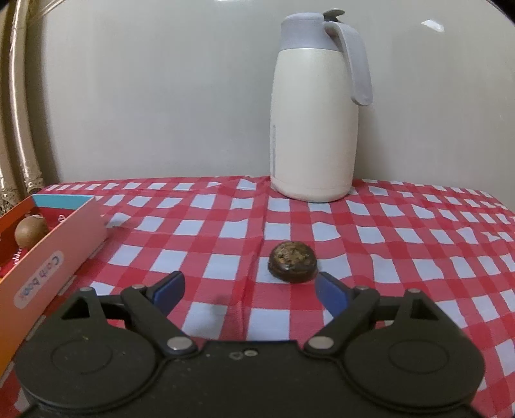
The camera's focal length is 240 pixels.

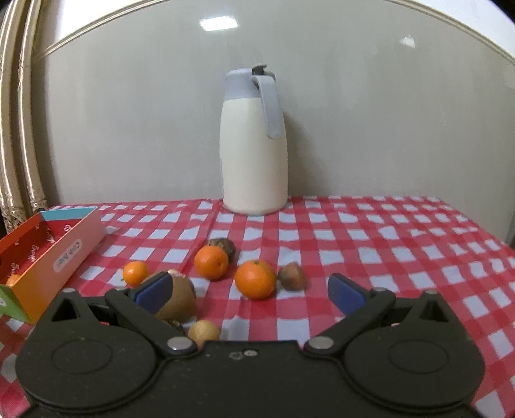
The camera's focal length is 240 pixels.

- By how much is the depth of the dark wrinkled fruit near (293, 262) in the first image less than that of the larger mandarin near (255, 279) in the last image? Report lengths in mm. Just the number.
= 35
